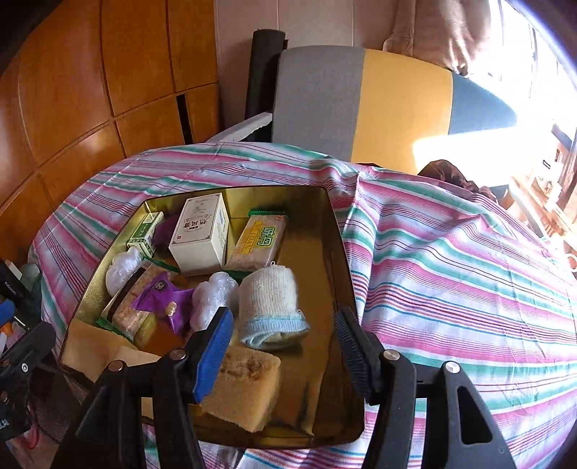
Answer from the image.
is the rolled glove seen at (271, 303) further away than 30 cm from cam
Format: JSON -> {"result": false}
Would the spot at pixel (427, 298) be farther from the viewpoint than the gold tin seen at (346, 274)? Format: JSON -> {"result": true}
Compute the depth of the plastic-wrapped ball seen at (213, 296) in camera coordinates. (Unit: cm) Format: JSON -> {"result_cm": 18.7}
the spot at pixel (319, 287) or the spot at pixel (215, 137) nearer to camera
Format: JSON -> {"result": "spot at pixel (319, 287)"}
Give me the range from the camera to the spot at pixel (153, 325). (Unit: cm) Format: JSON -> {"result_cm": 20.4}
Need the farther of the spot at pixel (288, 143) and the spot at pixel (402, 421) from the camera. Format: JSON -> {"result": "spot at pixel (288, 143)"}
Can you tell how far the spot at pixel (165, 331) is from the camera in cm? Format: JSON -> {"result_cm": 20.2}
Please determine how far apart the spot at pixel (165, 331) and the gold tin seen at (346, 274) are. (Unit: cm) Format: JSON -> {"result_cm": 19.2}
